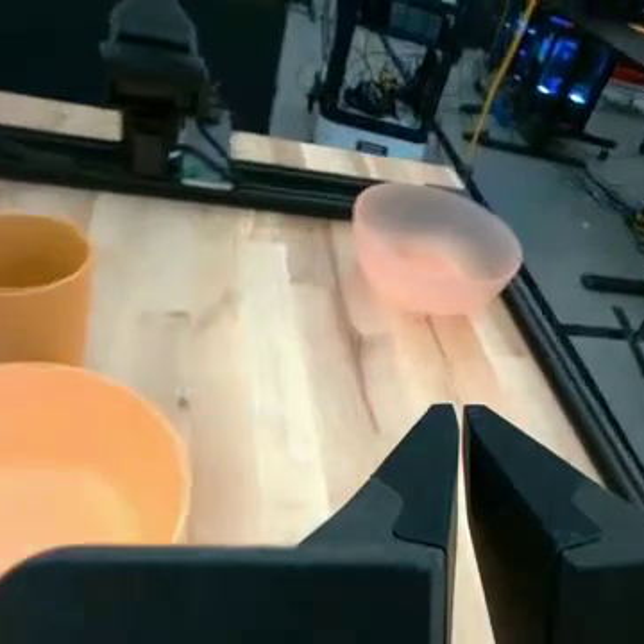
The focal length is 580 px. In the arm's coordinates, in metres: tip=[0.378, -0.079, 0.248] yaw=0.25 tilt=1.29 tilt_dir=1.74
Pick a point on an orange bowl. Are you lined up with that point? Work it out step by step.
Orange bowl: pixel (8, 462)
Where the gripper would land if lowered vertically: below the image
Gap right in the image ≈ -0.180 m
Gap up in the image ≈ 0.137 m
Image right, in the arm's axes = (cos(yaw), sin(yaw)) = (cos(0.25), sin(0.25)) = (0.969, 0.247)
Image up, in the arm's axes = (-sin(yaw), cos(yaw)) = (-0.247, 0.969)
Move = gap right × image right + gap up × image up = -0.180 × (0.969, 0.247) + 0.137 × (-0.247, 0.969) = (-0.208, 0.088) m
Goal = tip + move = (0.378, -0.079) + (-0.208, 0.088) = (0.170, 0.009) m
Length of the move = √((-0.208)² + 0.088²) = 0.226 m
Lined up (within 0.02 m)? 0.226 ≥ 0.02, so no
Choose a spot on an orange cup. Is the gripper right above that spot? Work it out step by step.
Orange cup: pixel (11, 258)
Where the gripper would land if lowered vertically: below the image
Gap right in the image ≈ -0.220 m
Gap up in the image ≈ 0.235 m
Image right, in the arm's axes = (cos(yaw), sin(yaw)) = (cos(0.25), sin(0.25)) = (0.969, 0.247)
Image up, in the arm's axes = (-sin(yaw), cos(yaw)) = (-0.247, 0.969)
Move = gap right × image right + gap up × image up = -0.220 × (0.969, 0.247) + 0.235 × (-0.247, 0.969) = (-0.271, 0.173) m
Goal = tip + move = (0.378, -0.079) + (-0.271, 0.173) = (0.107, 0.094) m
Length of the move = √((-0.271)² + 0.173²) = 0.322 m
Lined up (within 0.02 m)? 0.322 ≥ 0.02, so no
